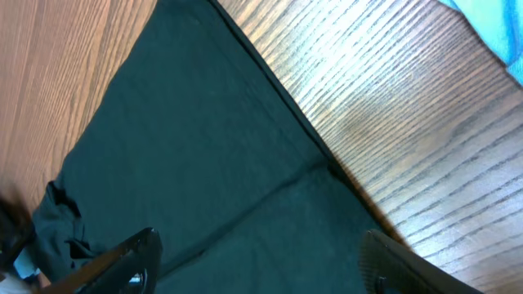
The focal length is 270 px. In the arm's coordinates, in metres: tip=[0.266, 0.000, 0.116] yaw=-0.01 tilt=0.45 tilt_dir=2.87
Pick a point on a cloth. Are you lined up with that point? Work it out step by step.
Cloth: at (493, 15)
Where the gripper would land: (329, 145)
Error right in the picture ≈ 0.078 m
Error up in the picture ≈ 0.085 m
Picture right, in the arm's axes = (cos(yaw), sin(yaw)) = (cos(-0.01), sin(-0.01)) = (1.000, -0.010)
Picture up, in the arm's axes = (-sin(yaw), cos(yaw)) = (0.010, 1.000)
Move = error right · picture right + error up · picture up = 0.078 · (1.000, -0.010) + 0.085 · (0.010, 1.000) = (0.079, 0.084) m
Target = tip + move = (0.266, 0.000) + (0.079, 0.084) = (0.345, 0.084) m
Distance to move = √(0.079² + 0.084²) = 0.115 m
Lined up (within 0.02 m)? 0.115 ≥ 0.02, so no
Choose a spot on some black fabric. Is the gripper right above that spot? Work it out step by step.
Black fabric: at (198, 162)
Where the gripper would land: (329, 145)
Error right in the picture ≈ -0.128 m
Error up in the picture ≈ -0.036 m
Picture right, in the arm's axes = (cos(yaw), sin(yaw)) = (cos(-0.01), sin(-0.01)) = (1.000, -0.010)
Picture up, in the arm's axes = (-sin(yaw), cos(yaw)) = (0.010, 1.000)
Move = error right · picture right + error up · picture up = -0.128 · (1.000, -0.010) + (-0.036) · (0.010, 1.000) = (-0.128, -0.035) m
Target = tip + move = (0.266, 0.000) + (-0.128, -0.035) = (0.138, -0.035) m
Distance to move = √((-0.128)² + (-0.035)²) = 0.133 m
Lined up (within 0.02 m)? 0.133 ≥ 0.02, so no
